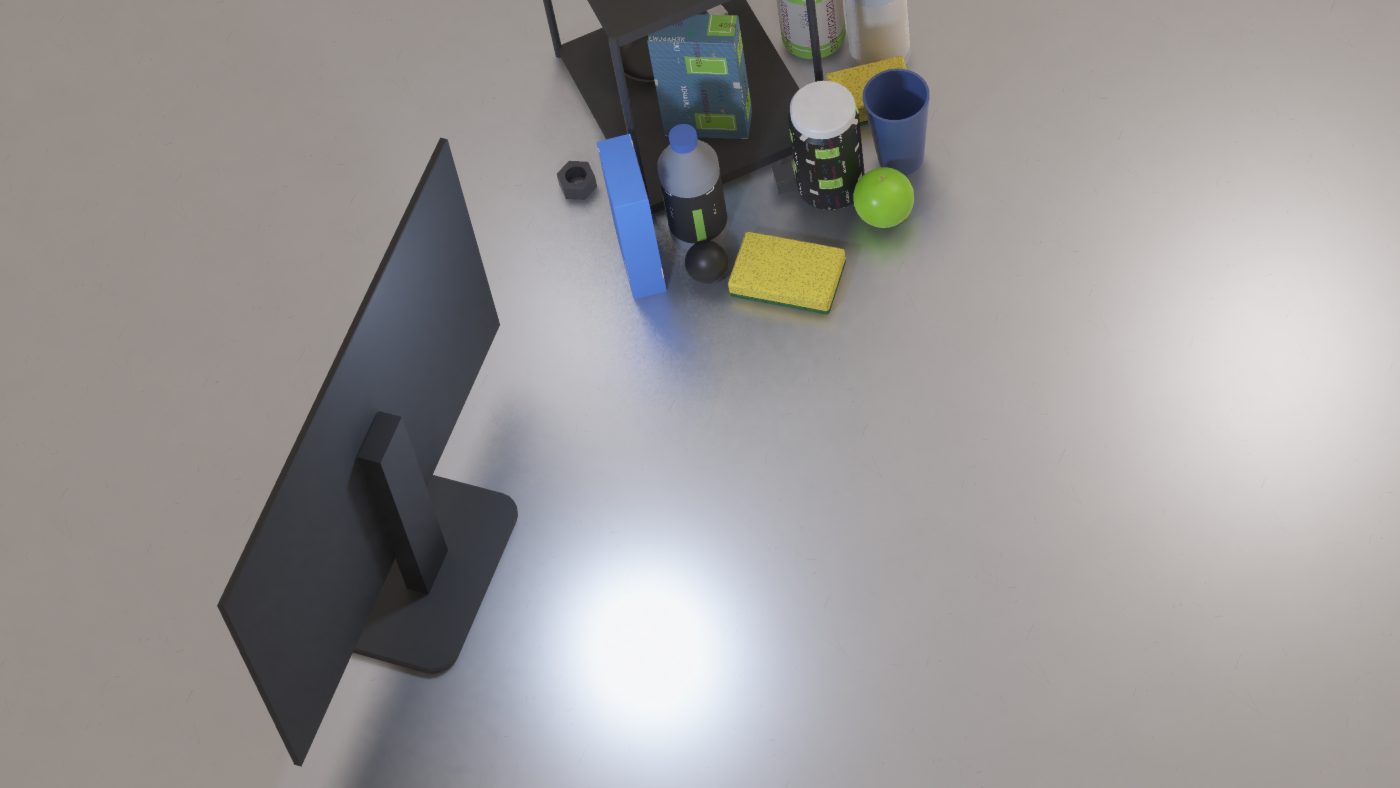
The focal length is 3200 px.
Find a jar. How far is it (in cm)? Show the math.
Pixel: (826, 144)
Endpoints: (792, 148), (861, 142)
Size in pixels = sqrt((861 - 792)^2 + (148 - 142)^2) = 69 px
Real size ≈ 7.5 cm
Distance from the camera = focal length * real size / size in pixels = 3200 * 7.5 / 69 = 347.8 cm
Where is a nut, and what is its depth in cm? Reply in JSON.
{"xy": [574, 172], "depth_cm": 361.9}
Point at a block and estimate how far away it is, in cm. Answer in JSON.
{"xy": [784, 178], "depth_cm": 356.8}
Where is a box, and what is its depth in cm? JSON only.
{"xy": [631, 216], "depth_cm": 340.1}
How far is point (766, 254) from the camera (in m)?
3.515
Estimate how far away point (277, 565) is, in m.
3.001
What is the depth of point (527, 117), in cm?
367.9
